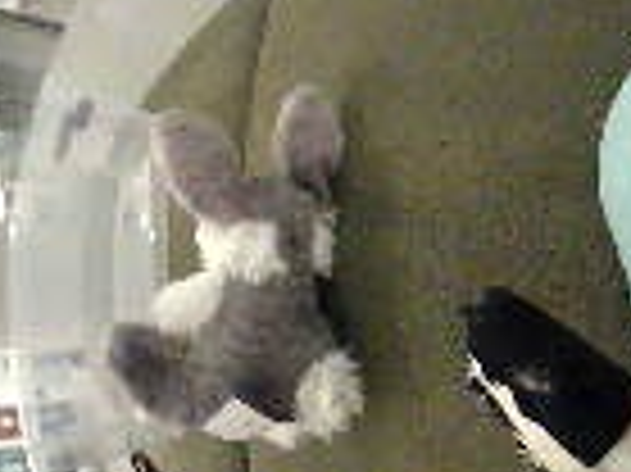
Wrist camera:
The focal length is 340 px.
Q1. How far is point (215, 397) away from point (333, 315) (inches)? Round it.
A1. About 3 inches.

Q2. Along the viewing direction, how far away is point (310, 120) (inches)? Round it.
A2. About 8 inches.

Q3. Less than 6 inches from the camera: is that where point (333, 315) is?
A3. No.

